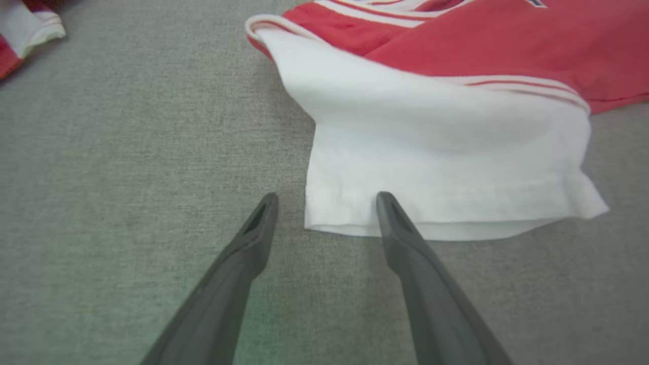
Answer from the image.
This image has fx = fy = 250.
(1) For this photo, is point (82, 66) or point (331, 244) closer to the camera?
Solution: point (331, 244)
(2) How far into the scene is the white sleeve at (436, 152), counting from the camera, in centimeters? Just the number.
Solution: 11.5
(3) What's the camera's distance to point (56, 168), in centimeters? Just the number.
Solution: 10.8
(4) From where this photo was taken, how far away is point (519, 222), in centimeters? Just the number.
Solution: 11.1
(5) I need to know: is point (400, 214) over 17 centimetres from the camera? (Y/N)
Solution: N
